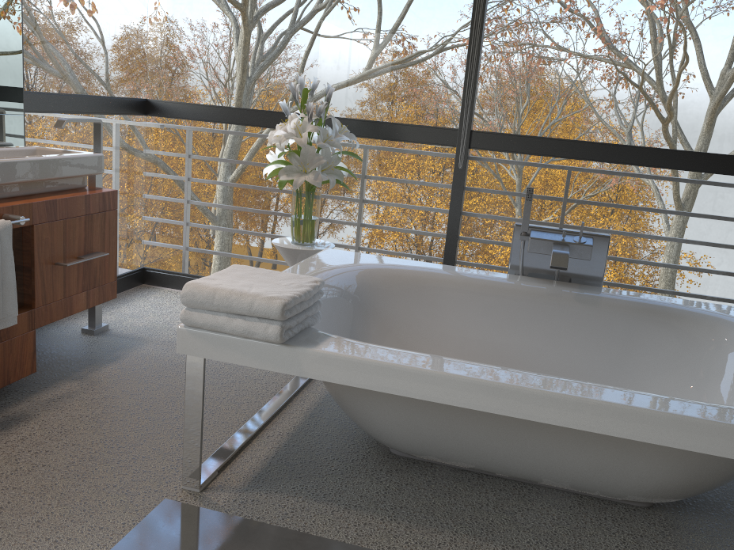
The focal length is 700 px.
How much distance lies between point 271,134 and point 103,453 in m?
1.58

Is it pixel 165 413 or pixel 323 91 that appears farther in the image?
pixel 323 91

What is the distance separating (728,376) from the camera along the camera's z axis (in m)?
2.52

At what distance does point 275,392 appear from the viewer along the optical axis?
282 centimetres

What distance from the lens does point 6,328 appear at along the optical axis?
249 centimetres

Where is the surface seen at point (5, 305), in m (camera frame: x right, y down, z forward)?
(-1.20, 0.10, 2.34)

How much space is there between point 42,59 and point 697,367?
1464 cm

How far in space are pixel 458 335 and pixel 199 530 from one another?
1.35 meters

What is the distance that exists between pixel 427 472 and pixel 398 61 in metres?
13.6

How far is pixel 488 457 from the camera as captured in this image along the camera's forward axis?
2161 mm

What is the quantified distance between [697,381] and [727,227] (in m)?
2.57

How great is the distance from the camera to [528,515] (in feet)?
6.92

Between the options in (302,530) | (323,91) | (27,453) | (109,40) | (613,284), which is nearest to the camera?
(302,530)

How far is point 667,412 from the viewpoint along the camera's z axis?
167 cm

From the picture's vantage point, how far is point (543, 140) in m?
3.44

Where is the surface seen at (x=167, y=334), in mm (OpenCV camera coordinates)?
(-960, 286, 3382)

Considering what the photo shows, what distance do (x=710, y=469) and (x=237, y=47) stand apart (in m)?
16.3

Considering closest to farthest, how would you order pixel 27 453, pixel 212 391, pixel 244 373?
pixel 27 453, pixel 212 391, pixel 244 373

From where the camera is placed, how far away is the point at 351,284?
9.26 feet

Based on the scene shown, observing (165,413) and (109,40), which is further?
(109,40)

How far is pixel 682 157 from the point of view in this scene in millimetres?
3290

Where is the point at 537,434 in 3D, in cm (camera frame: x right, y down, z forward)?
(49, 46, 202)

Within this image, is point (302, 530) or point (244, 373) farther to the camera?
point (244, 373)
